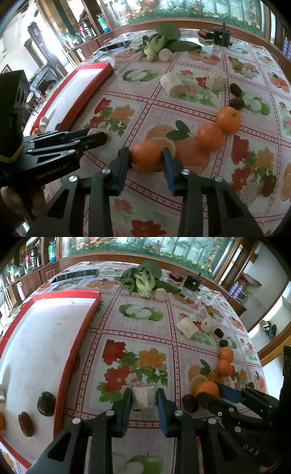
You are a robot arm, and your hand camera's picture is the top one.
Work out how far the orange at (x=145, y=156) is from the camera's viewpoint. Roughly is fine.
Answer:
11 cm
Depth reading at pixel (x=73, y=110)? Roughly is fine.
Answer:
19 cm
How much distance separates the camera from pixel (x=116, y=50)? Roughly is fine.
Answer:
37 cm
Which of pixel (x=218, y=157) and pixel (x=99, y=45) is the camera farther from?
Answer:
Pixel (x=99, y=45)
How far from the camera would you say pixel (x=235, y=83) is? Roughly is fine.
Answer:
16 cm
